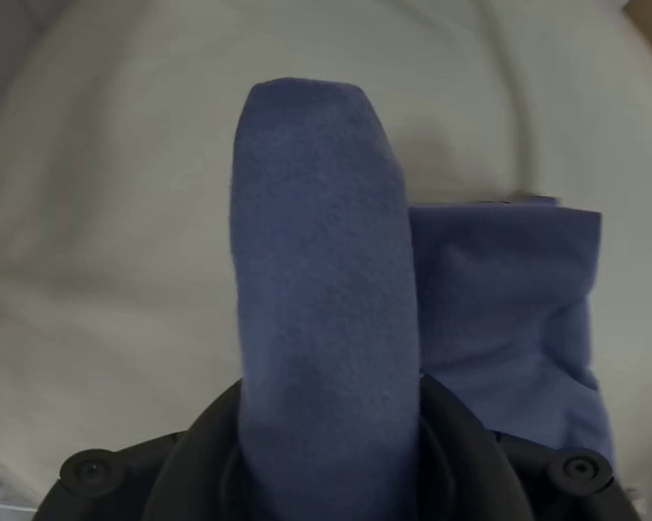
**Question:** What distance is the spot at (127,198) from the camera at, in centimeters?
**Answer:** I'd say 15.9 cm.

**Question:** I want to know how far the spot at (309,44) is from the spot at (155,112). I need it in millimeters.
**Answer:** Best guess: 124 mm.

